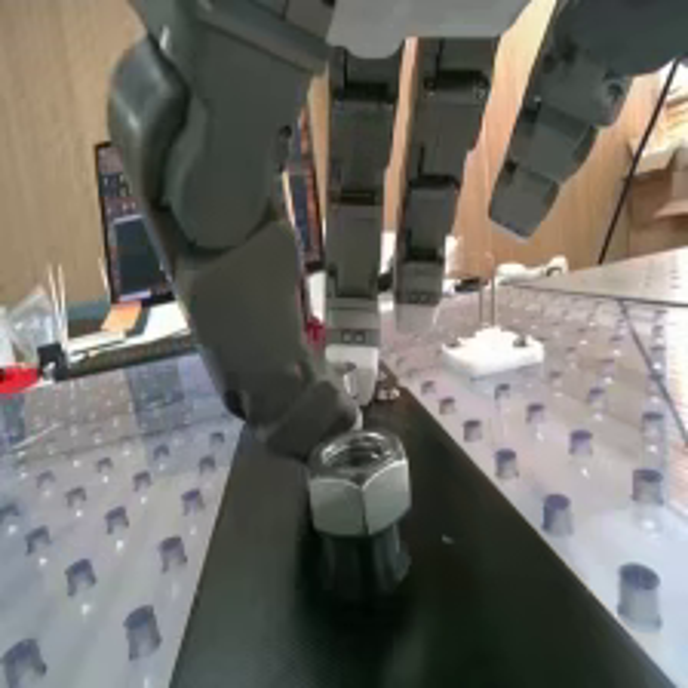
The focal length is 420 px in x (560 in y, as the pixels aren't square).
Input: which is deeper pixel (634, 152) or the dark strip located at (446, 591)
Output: Pixel (634, 152), I'd say.
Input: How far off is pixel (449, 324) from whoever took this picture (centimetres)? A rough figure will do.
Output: 32 cm.
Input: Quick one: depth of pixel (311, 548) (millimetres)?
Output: 91 mm, roughly.
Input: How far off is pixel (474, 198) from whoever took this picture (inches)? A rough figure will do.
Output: The depth is 105 in.
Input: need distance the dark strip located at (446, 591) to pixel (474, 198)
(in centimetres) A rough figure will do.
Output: Straight line: 280 cm.
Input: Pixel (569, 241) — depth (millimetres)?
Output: It's about 2836 mm away.
